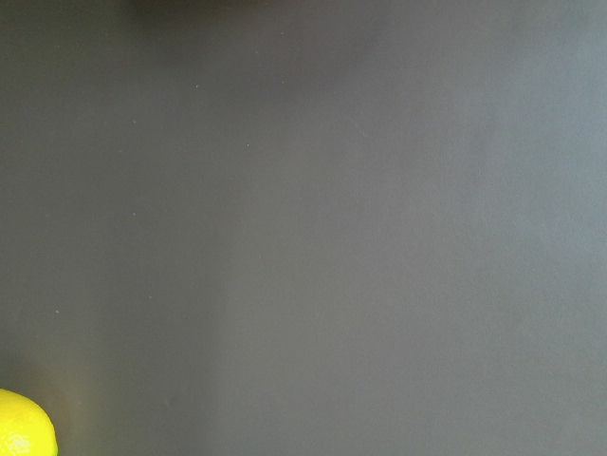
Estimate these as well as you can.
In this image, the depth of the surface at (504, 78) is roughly 343 mm.
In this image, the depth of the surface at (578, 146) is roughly 348 mm.
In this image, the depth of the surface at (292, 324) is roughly 347 mm.
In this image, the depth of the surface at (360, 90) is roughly 339 mm.
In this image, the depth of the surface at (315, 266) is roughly 345 mm.
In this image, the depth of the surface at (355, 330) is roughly 349 mm.
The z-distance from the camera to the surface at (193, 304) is 343 mm.
